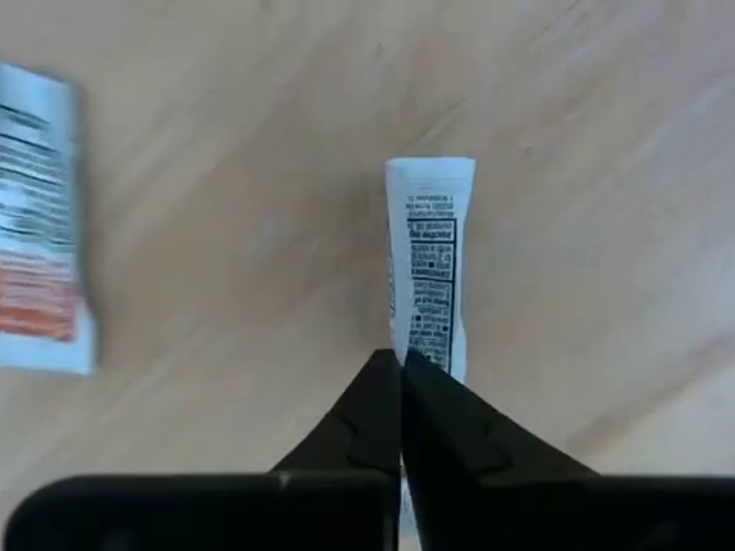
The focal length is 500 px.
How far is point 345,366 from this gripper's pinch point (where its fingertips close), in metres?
0.014

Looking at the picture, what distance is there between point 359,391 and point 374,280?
0.034 metres

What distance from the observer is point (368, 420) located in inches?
2.83

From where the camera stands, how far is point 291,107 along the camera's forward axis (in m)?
0.096

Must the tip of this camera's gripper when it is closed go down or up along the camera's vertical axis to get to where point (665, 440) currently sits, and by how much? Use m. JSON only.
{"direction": "down", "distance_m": 0.026}

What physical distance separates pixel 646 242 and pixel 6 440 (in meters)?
0.157

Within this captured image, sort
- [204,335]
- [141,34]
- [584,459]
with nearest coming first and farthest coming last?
1. [141,34]
2. [204,335]
3. [584,459]

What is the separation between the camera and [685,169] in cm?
11.4

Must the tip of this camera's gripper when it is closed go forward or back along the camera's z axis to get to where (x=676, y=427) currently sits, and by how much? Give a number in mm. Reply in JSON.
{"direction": "forward", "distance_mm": 30}

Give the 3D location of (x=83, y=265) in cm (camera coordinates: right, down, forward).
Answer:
(-5.9, -0.2, 10.1)

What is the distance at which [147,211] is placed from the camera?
9.9cm

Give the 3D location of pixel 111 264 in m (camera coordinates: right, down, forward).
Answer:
(-0.054, -0.002, 0.101)

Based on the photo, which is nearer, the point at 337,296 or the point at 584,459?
the point at 337,296

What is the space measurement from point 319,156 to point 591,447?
4.24 inches

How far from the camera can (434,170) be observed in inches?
4.00

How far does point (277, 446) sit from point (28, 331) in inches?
2.45

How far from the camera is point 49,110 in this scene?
9.0cm

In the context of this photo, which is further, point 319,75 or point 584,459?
point 584,459

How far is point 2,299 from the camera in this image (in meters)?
0.100

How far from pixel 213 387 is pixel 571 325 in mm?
88

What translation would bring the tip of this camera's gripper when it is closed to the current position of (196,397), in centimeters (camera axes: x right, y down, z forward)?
(-4.6, 0.8, 0.5)

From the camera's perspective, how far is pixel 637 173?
0.112 meters

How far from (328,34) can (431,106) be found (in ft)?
0.079

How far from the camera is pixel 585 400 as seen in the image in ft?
0.432

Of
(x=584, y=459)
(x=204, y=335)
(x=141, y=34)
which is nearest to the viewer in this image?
(x=141, y=34)

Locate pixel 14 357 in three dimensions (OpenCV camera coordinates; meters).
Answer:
(-0.077, 0.018, 0.104)

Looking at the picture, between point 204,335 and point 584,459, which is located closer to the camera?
point 204,335
